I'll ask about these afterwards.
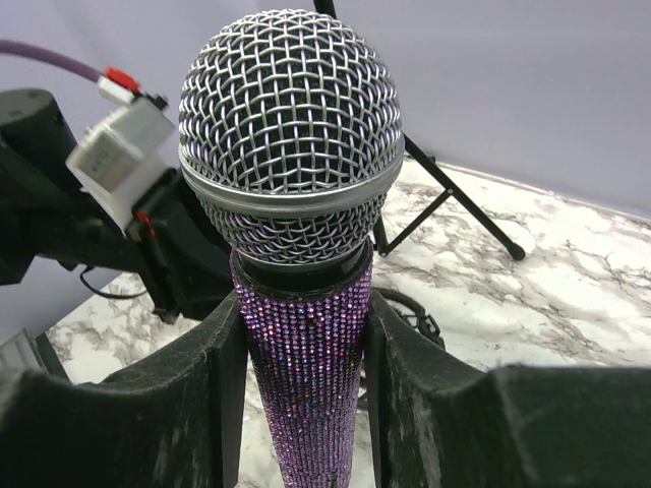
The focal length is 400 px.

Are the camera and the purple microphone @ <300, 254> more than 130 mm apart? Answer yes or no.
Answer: No
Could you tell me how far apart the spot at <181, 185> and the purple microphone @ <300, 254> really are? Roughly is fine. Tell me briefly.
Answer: It's about 203 mm.
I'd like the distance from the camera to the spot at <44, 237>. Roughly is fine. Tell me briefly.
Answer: It's roughly 284 mm from the lens.
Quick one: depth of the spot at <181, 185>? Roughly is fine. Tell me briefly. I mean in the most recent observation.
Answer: Around 265 mm.
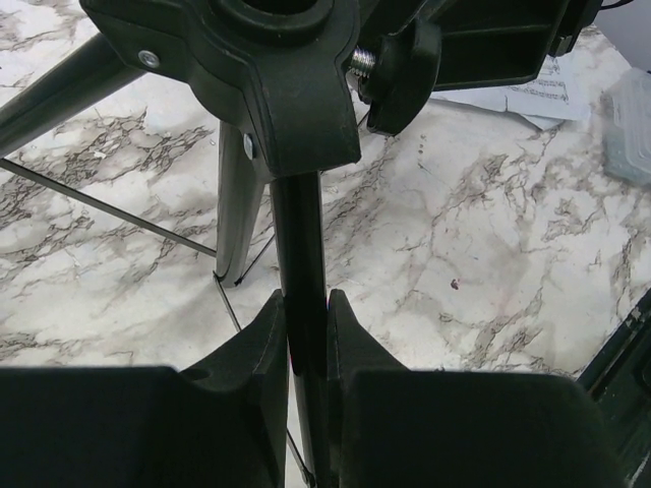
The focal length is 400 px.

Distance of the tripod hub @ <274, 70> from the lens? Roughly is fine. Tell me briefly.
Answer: 79 mm, roughly.
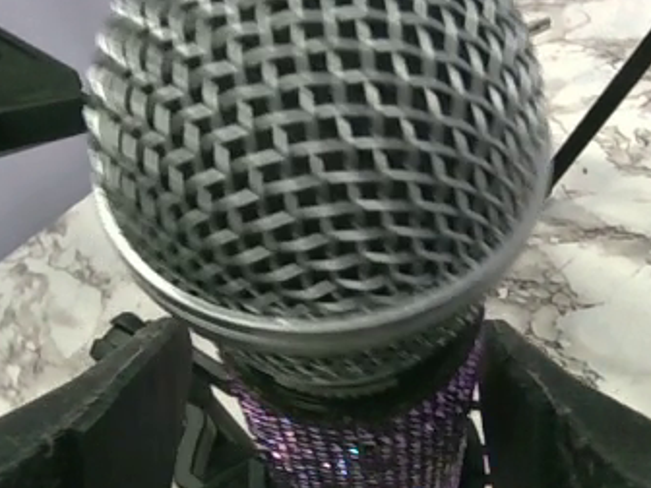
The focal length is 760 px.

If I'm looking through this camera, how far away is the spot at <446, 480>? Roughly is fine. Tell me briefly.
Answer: 140 mm from the camera.
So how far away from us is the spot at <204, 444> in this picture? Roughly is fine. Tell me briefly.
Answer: Its depth is about 198 mm.
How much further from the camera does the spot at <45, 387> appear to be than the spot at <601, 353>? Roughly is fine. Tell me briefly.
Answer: 185 mm more distance.
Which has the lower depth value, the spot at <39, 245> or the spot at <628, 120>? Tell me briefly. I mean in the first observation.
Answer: Closer: the spot at <39, 245>
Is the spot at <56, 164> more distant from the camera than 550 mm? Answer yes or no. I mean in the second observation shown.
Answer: No
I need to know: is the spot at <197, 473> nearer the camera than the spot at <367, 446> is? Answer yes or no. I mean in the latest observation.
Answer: No
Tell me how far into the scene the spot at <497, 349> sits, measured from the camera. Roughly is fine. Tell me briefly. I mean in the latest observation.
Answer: The camera is 124 mm from the spot at <497, 349>.
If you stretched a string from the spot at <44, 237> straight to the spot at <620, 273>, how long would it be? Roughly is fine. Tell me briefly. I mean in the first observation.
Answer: About 630 mm, straight-line.
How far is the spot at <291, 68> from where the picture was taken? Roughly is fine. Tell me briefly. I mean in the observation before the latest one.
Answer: Its depth is about 80 mm.
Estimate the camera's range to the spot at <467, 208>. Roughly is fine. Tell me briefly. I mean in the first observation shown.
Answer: Depth: 522 mm.
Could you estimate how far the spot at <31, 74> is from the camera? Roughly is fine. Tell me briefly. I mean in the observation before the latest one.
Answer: The depth is 321 mm.
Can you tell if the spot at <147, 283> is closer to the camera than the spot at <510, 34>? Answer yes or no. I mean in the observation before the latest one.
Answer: No
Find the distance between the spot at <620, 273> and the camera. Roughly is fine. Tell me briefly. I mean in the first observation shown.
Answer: That's 513 mm.
